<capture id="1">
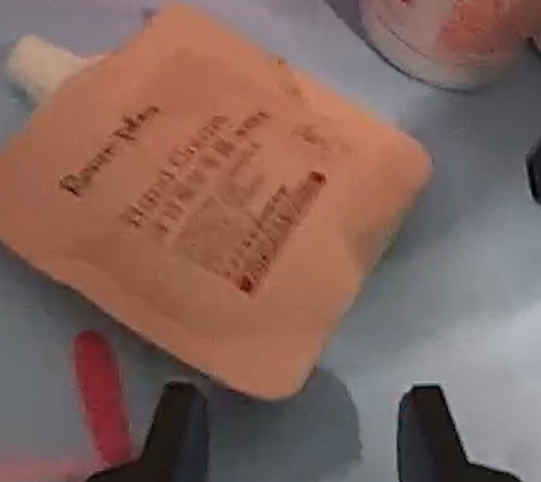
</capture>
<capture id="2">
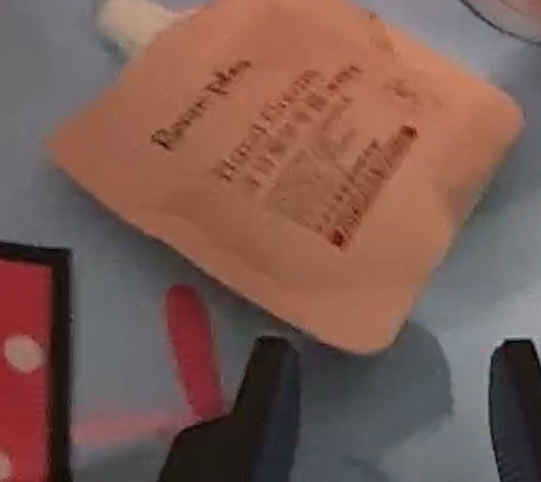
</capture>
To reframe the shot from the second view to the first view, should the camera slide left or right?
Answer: right
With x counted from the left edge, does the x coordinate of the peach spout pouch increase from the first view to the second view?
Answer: yes
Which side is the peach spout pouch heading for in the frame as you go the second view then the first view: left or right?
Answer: left
